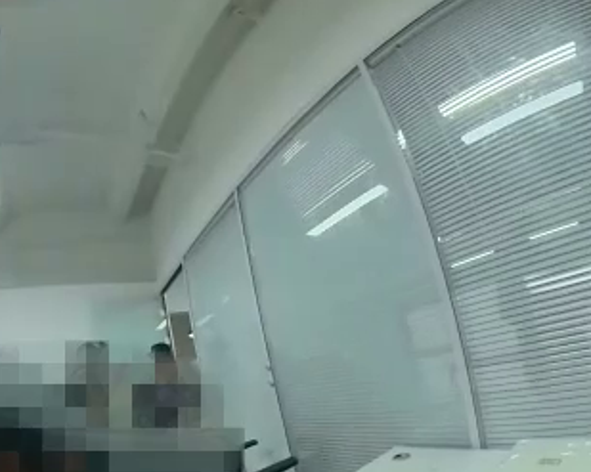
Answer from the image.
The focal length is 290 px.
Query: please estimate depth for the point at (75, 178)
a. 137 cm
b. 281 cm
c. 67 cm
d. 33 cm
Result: b.
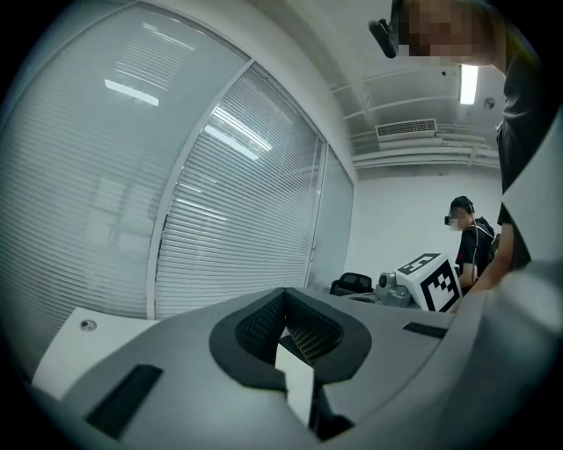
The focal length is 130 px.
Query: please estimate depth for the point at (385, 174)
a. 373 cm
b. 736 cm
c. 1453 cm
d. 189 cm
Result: d.
